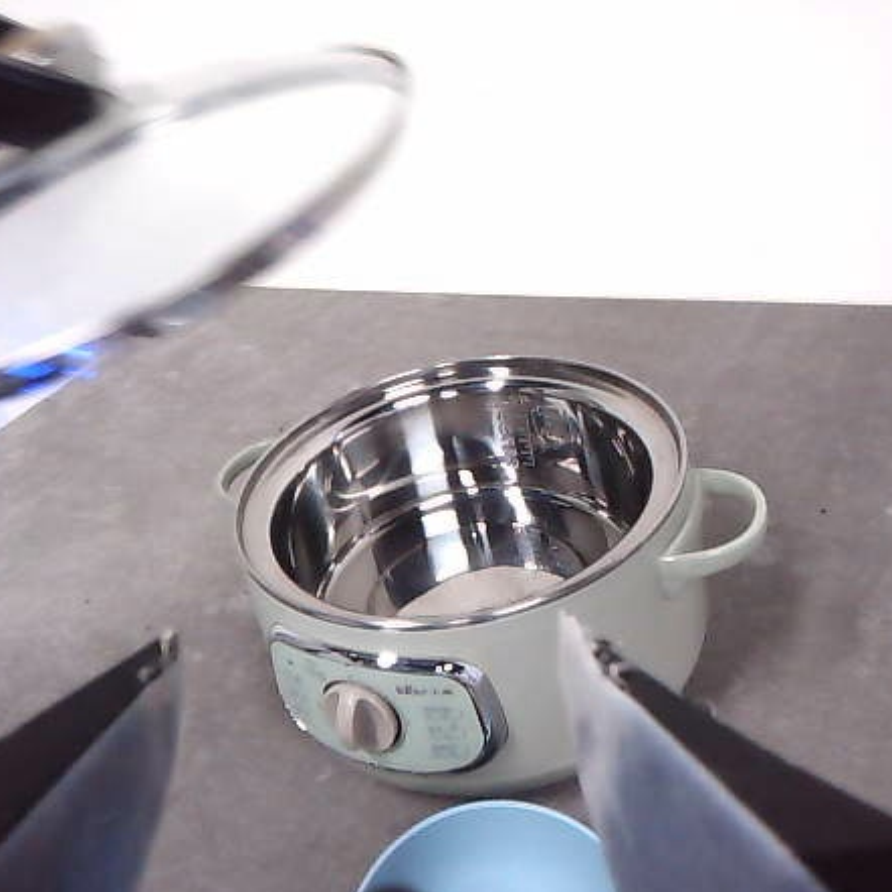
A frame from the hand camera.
What lateral and vertical jog brings the TCP onto the line toward the lid @ (103, 212)?
1. left: 3.5 in, then down: 1.8 in
2. right: 3.5 in, then up: 1.8 in
3. right: 3.5 in, then down: 1.8 in
4. left: 3.5 in, then up: 1.8 in
4.
up/down in my cam frame to face the plate @ (525, 870)
1. down
2. up
1.
Checking alignment with the plate @ (525, 870): does the arm go left or right?
1. left
2. right
2.
From the camera, how far is the lid @ (103, 212)?
1. 11.6 in
2. 43.4 in
3. 22.4 in
1.
